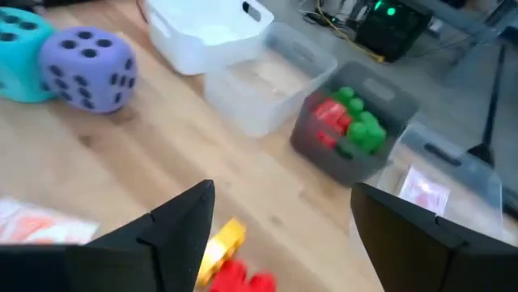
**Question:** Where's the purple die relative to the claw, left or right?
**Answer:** left

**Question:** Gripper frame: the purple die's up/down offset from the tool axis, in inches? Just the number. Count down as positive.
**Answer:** -1.8

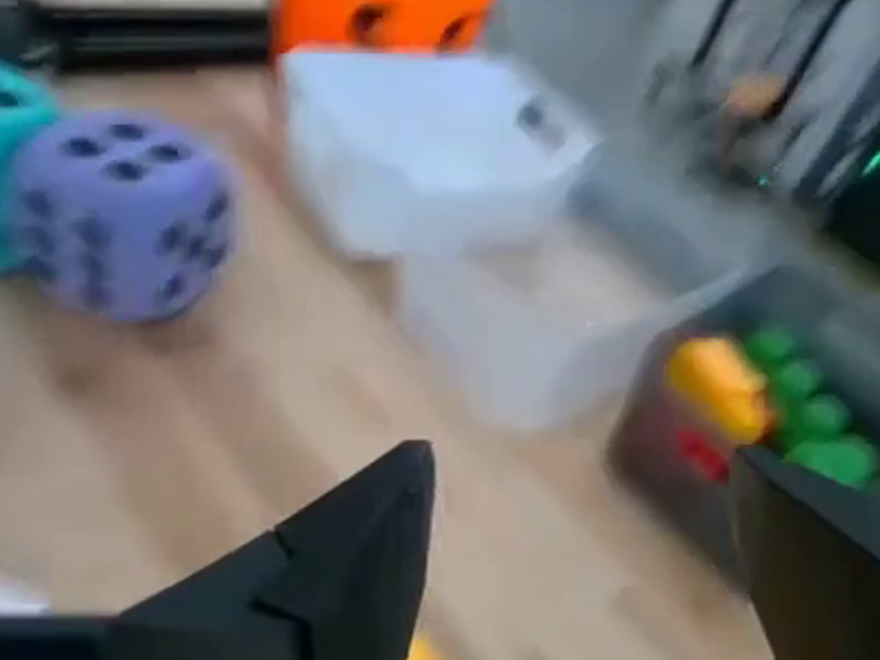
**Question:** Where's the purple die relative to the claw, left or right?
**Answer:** left

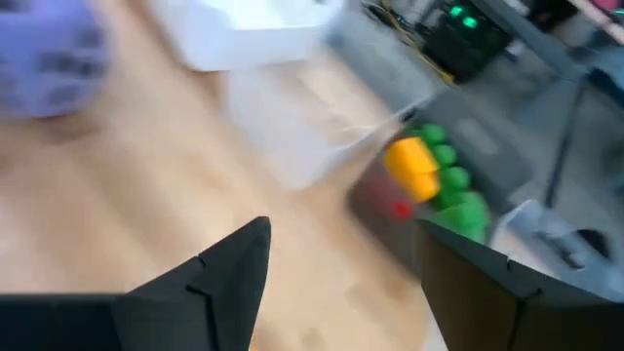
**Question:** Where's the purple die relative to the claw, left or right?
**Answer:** left

